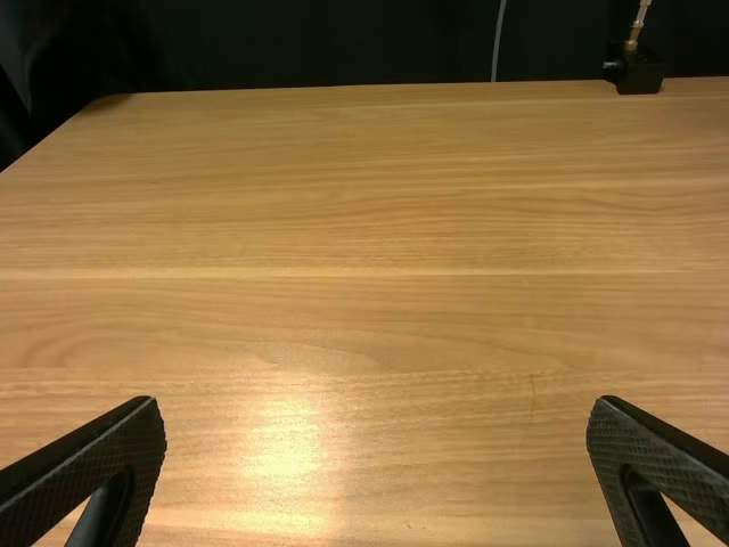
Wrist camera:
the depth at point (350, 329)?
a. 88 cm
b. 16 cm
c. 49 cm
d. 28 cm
d.
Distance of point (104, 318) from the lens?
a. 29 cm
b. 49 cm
a.
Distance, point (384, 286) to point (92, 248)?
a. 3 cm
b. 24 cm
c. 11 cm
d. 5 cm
b.
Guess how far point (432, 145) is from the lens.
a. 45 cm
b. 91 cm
a.
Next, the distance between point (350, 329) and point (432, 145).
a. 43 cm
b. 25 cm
b.
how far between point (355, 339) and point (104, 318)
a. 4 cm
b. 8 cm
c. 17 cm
c.
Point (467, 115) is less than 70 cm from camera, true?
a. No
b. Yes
b.
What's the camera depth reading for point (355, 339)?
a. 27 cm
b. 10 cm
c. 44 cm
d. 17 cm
a.
